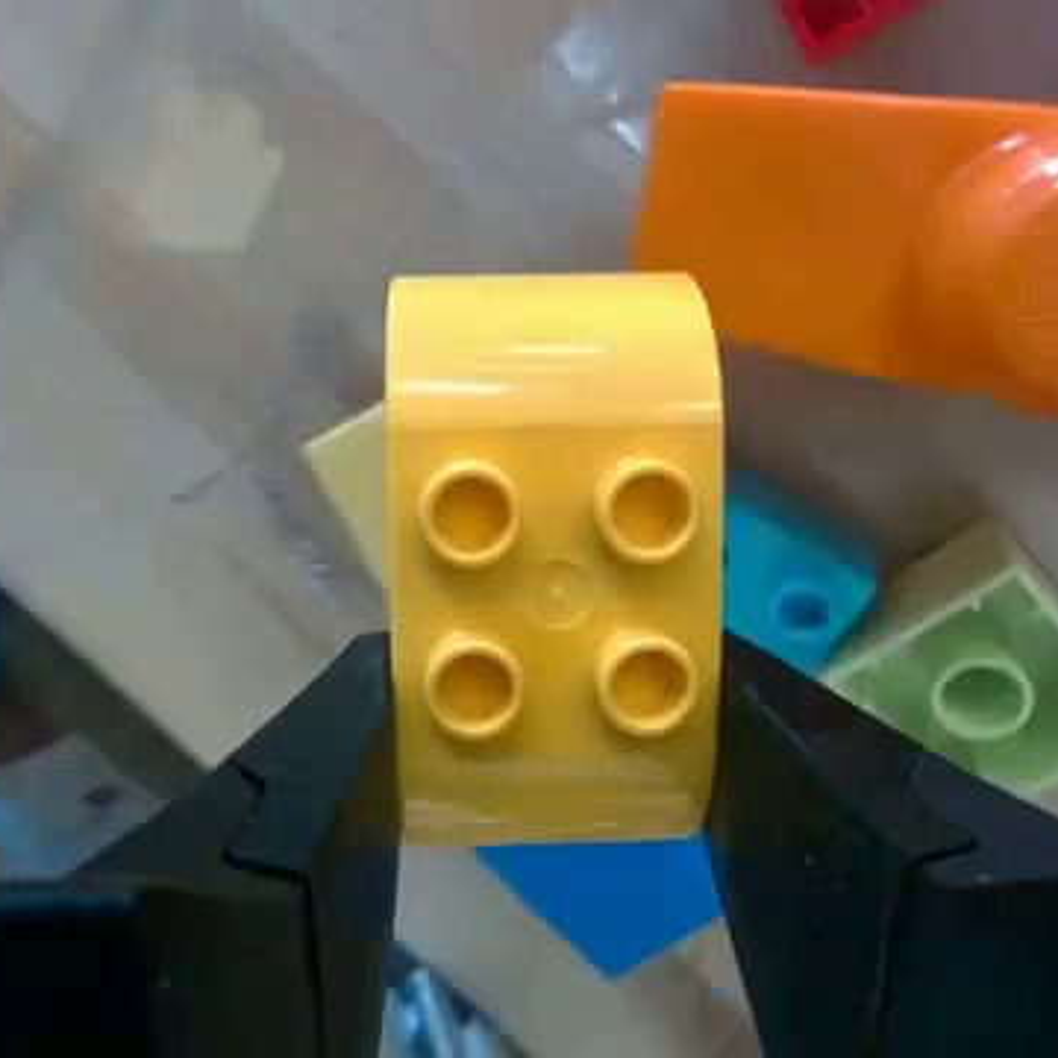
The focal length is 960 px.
Which way should the gripper drift, left or right, to bump into the teal die at x=800, y=568?
right
In the camera's view, which way would the teal die at x=800, y=568 need to slide to line up with the yellow brick at x=551, y=368: right or left?
left
In a depth map where nearer surfaces are rendered brighter, which of the teal die at x=800, y=568 or the yellow brick at x=551, y=368 would appear darker?
the teal die
